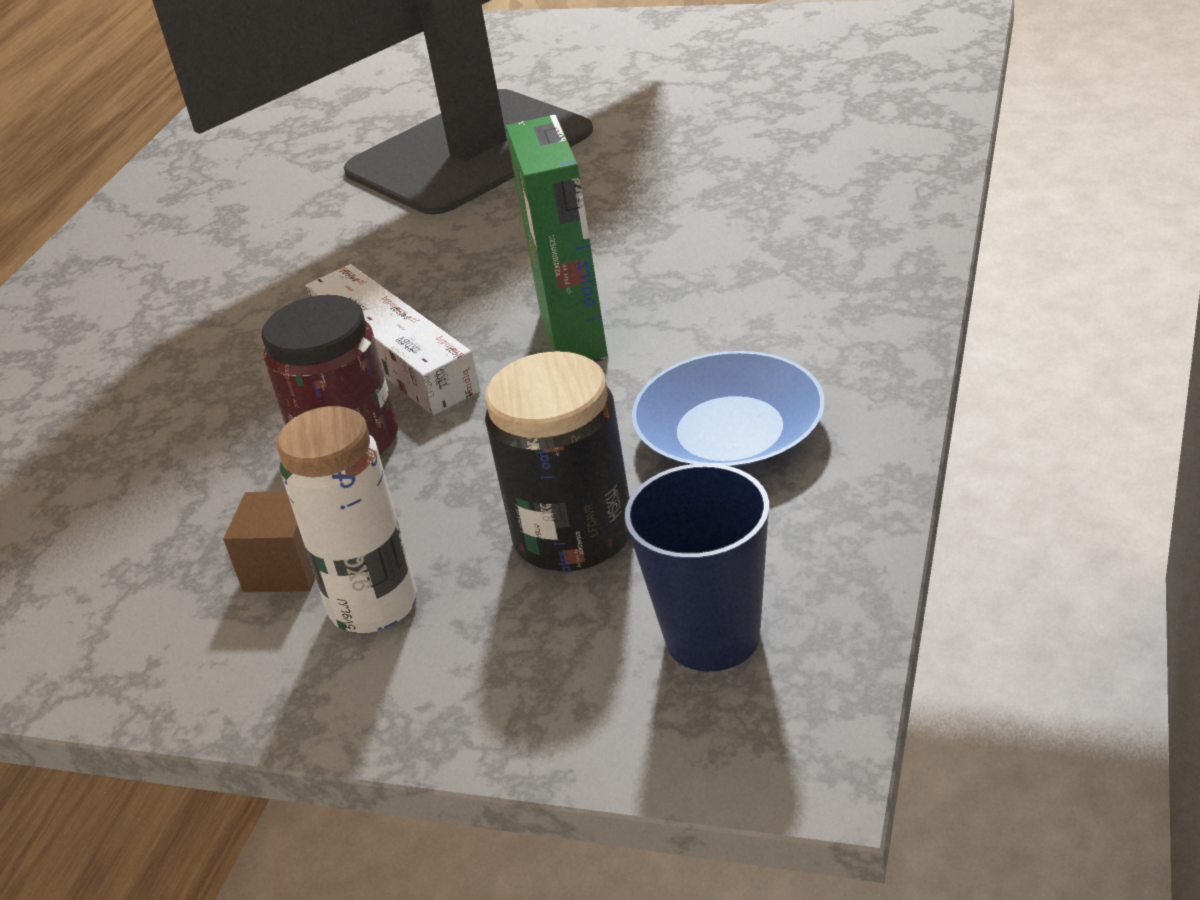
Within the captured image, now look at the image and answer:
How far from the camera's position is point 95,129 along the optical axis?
1.612 m

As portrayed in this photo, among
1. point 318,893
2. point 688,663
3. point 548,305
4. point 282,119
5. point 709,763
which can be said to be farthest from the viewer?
point 318,893

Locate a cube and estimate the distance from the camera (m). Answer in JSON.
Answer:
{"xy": [268, 545], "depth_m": 1.044}

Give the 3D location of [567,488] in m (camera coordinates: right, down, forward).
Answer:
(-0.021, 0.025, 0.996)

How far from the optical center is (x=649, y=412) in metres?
1.149

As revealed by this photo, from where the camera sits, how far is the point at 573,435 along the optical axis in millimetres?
978

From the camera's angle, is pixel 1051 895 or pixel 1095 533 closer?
pixel 1051 895

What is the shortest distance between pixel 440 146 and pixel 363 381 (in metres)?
0.510

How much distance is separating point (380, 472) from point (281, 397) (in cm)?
20.2

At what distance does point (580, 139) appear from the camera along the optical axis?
1.558m

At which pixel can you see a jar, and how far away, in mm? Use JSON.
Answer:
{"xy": [346, 519], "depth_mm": 960}

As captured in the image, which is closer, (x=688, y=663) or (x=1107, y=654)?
(x=688, y=663)

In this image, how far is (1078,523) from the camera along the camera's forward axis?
2271mm

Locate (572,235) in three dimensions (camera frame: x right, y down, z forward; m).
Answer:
(-0.021, -0.163, 1.172)

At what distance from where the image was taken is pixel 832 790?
2.855 ft

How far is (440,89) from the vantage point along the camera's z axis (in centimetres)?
150.5

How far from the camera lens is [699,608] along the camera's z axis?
2.996 ft

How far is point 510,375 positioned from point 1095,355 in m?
1.818

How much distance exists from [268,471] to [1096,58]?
281.4cm
